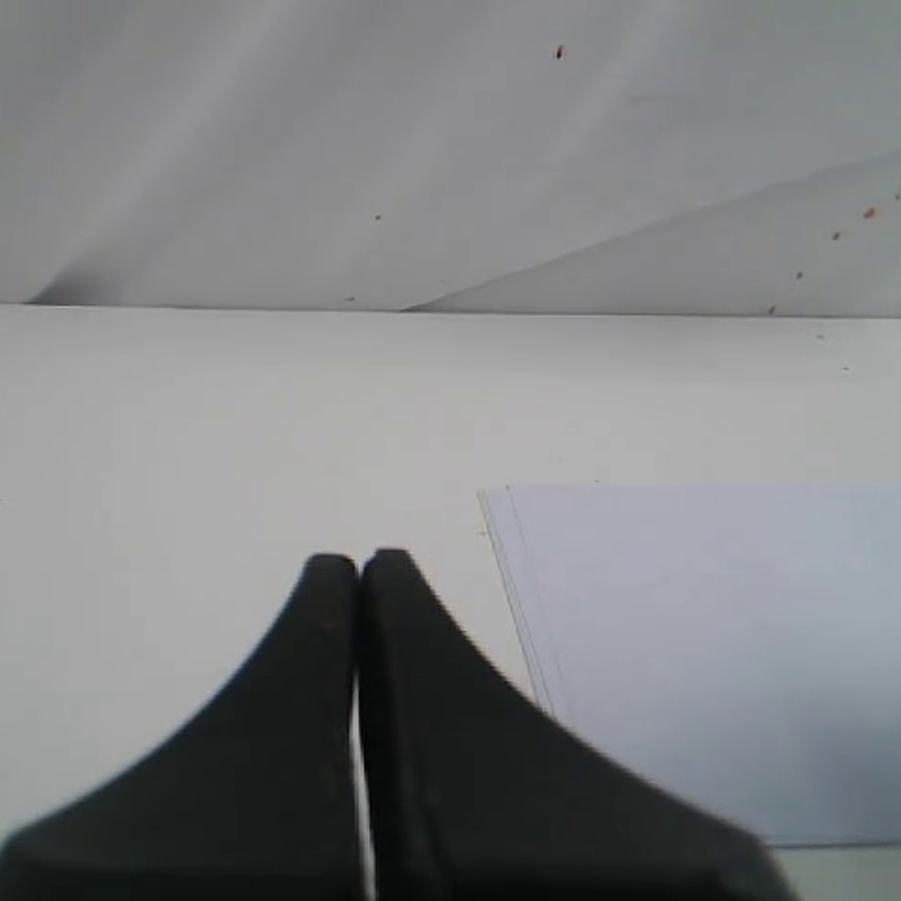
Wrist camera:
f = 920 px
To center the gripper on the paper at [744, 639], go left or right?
Right.
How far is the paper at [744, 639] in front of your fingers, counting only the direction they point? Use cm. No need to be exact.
25 centimetres.
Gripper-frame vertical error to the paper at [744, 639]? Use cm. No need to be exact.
Down: 17 centimetres.
